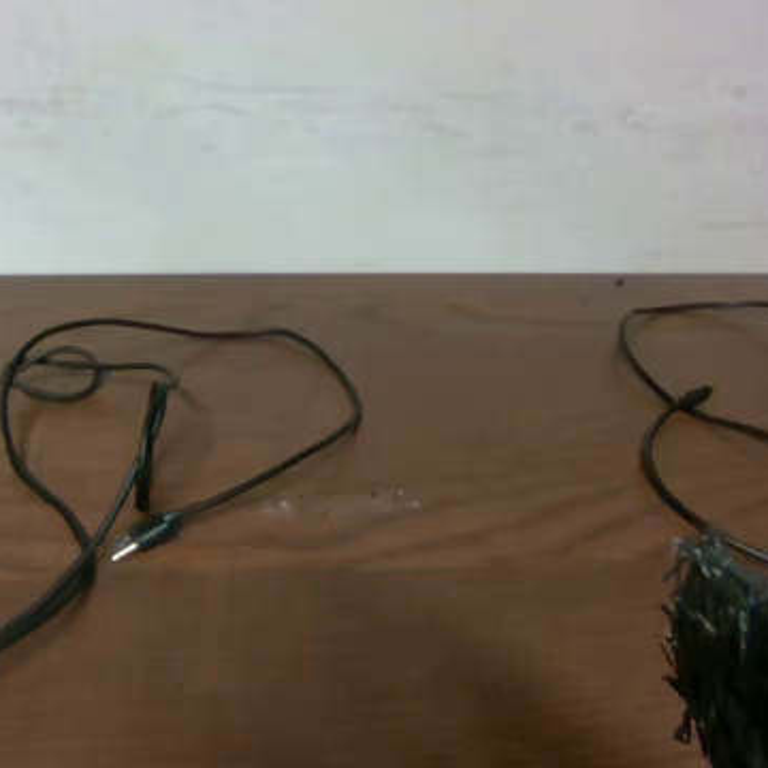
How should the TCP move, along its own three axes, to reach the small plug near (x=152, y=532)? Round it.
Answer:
left 8 cm, down 13 cm and forward 20 cm
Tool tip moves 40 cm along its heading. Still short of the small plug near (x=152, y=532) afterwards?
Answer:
no
